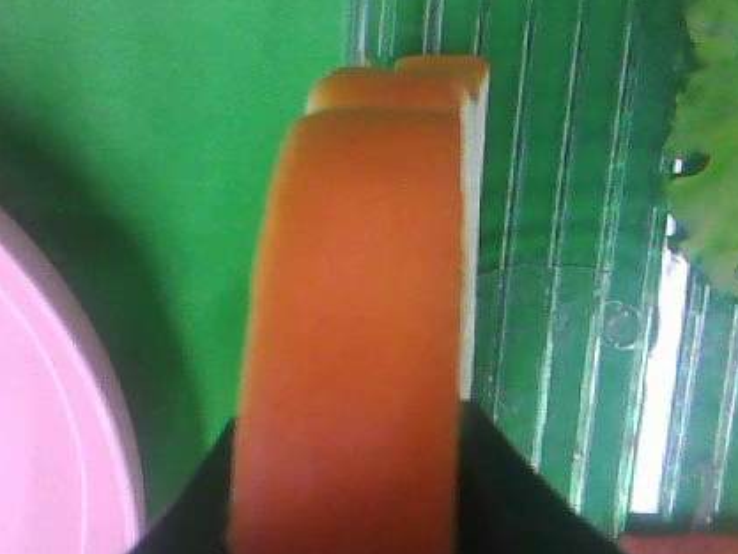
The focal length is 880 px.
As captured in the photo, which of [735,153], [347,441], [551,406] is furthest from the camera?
[551,406]

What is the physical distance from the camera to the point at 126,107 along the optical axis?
20.4cm

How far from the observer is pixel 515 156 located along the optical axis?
20.6 centimetres

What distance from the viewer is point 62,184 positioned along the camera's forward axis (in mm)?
208

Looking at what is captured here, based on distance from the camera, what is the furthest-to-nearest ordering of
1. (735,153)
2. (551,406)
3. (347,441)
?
(551,406), (735,153), (347,441)

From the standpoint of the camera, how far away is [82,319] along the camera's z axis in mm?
190

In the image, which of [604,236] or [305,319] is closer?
[305,319]

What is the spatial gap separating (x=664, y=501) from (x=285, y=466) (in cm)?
17.1

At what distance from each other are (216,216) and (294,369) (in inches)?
5.40

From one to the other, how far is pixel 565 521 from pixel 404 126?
0.042 meters

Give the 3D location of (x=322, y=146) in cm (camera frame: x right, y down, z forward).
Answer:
(-0.4, -1.3, 8.6)

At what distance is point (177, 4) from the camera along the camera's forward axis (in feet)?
0.651

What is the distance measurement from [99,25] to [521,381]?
0.130m

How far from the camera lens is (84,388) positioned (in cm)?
18.6

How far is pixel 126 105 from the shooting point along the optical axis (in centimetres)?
20.4

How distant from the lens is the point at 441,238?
80 mm

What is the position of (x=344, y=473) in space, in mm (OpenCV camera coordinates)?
(-2, 17, 76)

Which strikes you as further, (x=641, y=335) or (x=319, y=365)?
(x=641, y=335)

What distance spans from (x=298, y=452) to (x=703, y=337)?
162mm

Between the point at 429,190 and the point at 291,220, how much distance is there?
1.3cm

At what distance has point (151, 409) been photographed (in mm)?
221

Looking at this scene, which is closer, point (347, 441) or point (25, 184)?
point (347, 441)

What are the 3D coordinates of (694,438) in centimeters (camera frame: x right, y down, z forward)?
(7.8, 3.9, 22.0)
